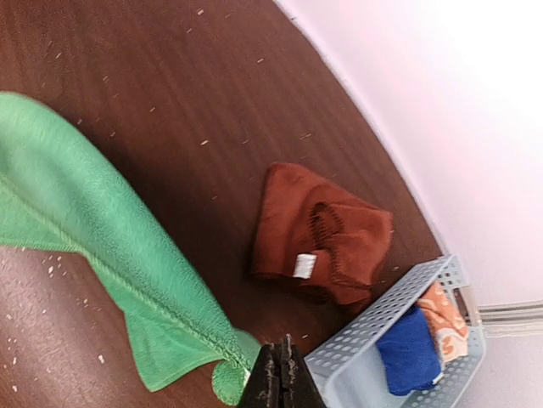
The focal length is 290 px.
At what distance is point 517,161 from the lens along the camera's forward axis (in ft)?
1.09

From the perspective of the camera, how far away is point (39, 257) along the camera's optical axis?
22.3cm

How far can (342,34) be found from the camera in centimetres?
46.4

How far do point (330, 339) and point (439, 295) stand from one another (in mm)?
175

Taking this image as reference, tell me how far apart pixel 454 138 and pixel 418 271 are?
22.3cm

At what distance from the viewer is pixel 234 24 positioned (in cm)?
41.8

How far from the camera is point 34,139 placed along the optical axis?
0.24 metres

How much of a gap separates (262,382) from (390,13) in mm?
510

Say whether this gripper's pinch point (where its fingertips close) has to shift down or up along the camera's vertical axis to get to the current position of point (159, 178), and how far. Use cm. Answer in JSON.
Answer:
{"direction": "up", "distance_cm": 8.2}

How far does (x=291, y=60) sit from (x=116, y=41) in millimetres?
281

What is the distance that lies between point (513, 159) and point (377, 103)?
0.26 metres

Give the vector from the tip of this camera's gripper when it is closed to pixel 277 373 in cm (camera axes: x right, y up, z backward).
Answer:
(-0.1, 0.5, 1.8)

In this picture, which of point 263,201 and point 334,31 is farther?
point 334,31

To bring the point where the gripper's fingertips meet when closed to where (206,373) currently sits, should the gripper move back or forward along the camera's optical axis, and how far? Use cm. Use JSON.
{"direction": "forward", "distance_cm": 17.3}

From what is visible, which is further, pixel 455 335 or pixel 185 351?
pixel 455 335

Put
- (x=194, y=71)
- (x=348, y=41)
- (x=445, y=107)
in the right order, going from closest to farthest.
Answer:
(x=194, y=71), (x=445, y=107), (x=348, y=41)

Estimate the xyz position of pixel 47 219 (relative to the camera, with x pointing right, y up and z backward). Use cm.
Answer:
(-23.8, -1.8, -23.3)

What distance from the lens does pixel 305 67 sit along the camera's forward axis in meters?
0.45

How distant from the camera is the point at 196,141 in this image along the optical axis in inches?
13.15

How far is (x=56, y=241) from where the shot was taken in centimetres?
23.2

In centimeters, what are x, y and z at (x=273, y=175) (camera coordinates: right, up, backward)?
(-0.2, 3.3, -35.1)

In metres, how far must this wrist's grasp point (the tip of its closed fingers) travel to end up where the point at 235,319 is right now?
0.22

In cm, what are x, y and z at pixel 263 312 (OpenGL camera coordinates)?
(-1.4, -12.5, -31.2)

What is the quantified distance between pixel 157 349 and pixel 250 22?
1.652ft

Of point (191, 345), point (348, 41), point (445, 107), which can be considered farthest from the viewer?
point (348, 41)

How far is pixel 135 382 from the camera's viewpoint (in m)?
0.23

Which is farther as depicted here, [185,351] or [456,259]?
[456,259]
